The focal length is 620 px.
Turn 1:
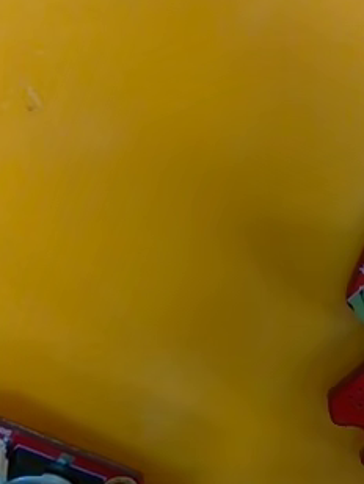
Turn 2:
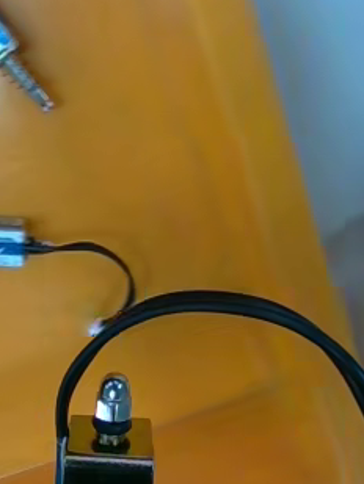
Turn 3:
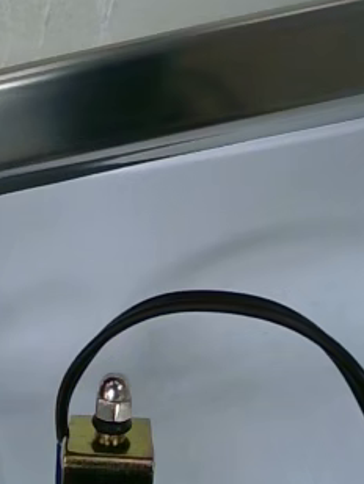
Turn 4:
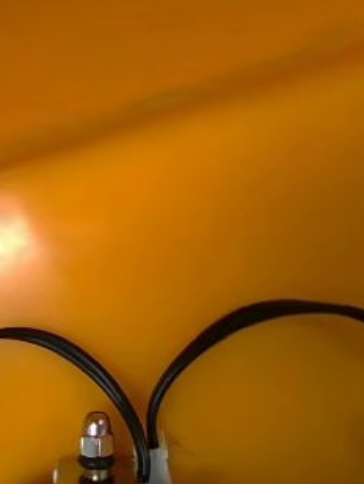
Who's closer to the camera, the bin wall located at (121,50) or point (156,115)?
The bin wall located at (121,50) is nearer.
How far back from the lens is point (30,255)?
10.7 cm.
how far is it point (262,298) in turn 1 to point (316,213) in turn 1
I get 1.6 cm.
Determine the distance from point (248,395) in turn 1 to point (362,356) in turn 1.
Approximately 2.0 cm.
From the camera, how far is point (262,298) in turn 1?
That's 9.9 cm.
